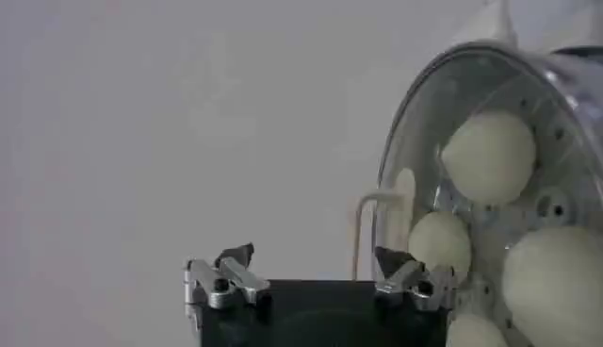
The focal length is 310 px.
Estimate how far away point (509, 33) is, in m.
0.47
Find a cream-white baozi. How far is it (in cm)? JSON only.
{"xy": [488, 153], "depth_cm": 24.6}
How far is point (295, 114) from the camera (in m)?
0.53
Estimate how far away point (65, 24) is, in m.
0.50
